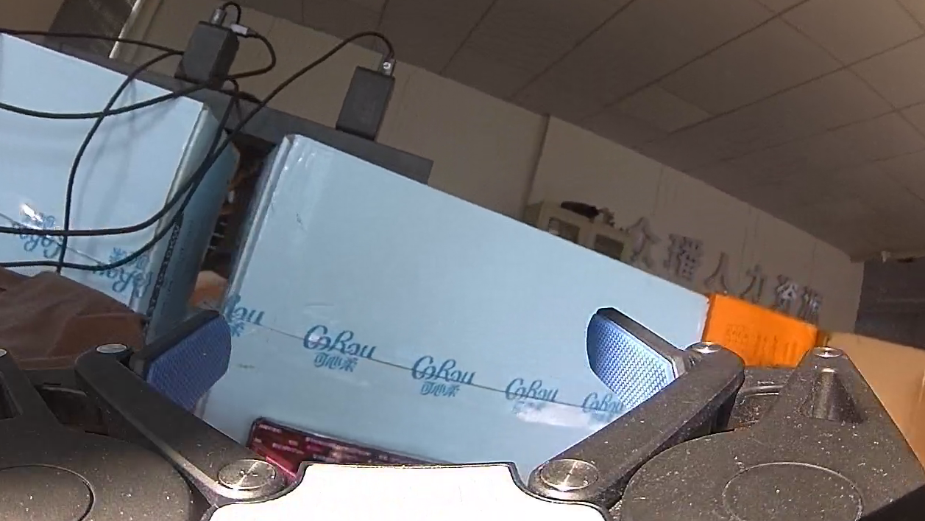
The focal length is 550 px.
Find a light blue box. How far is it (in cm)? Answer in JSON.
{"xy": [409, 319], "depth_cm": 40.5}
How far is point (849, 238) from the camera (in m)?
4.263
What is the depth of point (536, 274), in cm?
44.8
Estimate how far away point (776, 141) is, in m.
3.332
